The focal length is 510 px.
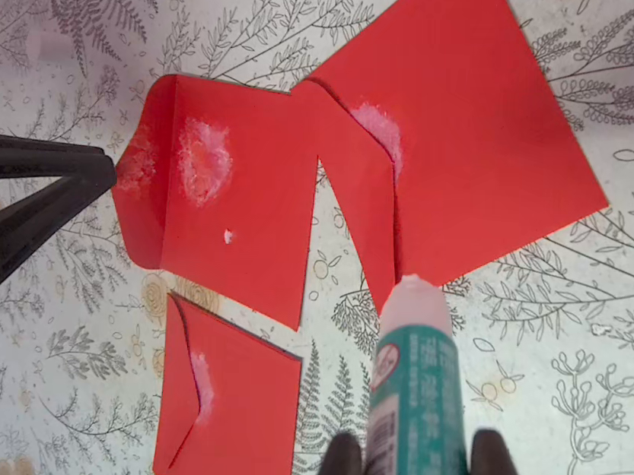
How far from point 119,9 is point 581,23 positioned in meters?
0.270

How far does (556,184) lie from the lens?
163 millimetres

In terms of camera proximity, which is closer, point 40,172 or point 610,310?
point 610,310

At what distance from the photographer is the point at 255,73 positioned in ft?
0.841

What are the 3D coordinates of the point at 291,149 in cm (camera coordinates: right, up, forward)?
(-1.0, 3.9, 23.8)

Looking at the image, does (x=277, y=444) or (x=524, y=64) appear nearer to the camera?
(x=524, y=64)

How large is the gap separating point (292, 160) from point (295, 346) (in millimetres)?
82

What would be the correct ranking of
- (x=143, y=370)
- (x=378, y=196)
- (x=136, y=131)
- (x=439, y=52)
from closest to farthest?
(x=439, y=52) < (x=378, y=196) < (x=136, y=131) < (x=143, y=370)

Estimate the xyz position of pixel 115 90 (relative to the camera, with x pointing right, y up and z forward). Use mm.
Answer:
(-118, 85, 329)

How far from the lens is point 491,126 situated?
0.570 feet

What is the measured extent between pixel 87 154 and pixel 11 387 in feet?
0.863

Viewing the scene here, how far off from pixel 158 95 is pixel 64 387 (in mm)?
229

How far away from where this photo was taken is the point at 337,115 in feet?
0.713

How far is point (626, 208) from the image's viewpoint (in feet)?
0.494

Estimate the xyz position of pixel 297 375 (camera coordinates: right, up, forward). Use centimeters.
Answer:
(-0.7, -5.9, 25.5)

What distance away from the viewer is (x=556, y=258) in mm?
167

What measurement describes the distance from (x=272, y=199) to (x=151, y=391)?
6.22 inches

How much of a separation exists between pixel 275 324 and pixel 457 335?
0.328 feet

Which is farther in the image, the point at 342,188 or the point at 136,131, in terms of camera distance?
the point at 136,131

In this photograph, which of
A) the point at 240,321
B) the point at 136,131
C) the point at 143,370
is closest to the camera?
the point at 240,321

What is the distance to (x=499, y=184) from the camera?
0.175m

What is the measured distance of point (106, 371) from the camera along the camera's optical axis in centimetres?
37.7

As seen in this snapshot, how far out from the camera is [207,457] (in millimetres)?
309
